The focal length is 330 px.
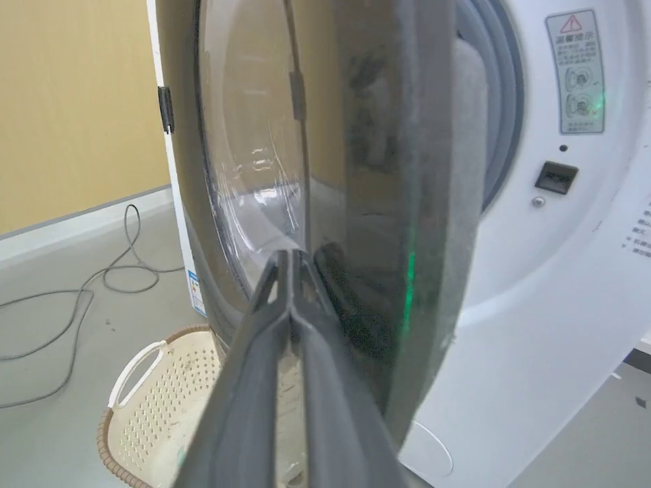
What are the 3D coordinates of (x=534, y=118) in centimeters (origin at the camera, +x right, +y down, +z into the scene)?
(16.3, -9.9, 27.5)

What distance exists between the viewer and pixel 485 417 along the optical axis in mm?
402

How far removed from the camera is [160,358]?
19.14 inches

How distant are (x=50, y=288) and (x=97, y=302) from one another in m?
0.156

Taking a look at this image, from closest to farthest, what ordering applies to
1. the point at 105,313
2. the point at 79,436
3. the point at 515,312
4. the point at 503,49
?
the point at 503,49, the point at 515,312, the point at 79,436, the point at 105,313

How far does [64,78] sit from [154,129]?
294 mm

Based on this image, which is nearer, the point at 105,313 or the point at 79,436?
the point at 79,436

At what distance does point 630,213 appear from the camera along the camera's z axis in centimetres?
25.3

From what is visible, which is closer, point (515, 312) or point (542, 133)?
point (542, 133)

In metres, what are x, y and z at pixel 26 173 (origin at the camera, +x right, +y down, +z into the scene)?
(-0.830, -0.198, 0.808)

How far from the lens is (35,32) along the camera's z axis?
2.330 ft

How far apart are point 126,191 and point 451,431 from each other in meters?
1.133

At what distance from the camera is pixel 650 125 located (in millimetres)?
228

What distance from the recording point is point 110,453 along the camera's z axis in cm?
35.8

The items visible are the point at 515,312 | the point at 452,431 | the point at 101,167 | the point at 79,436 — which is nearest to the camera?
the point at 515,312

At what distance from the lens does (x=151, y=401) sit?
47.5cm

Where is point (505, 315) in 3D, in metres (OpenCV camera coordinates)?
(0.172, 0.069, 0.339)

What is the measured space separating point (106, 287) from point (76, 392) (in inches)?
12.40

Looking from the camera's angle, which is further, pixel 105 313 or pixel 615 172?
pixel 105 313

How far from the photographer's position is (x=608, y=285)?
0.280 m

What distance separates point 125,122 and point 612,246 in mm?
1172

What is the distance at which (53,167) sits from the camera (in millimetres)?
859

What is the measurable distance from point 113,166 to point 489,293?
1110 millimetres
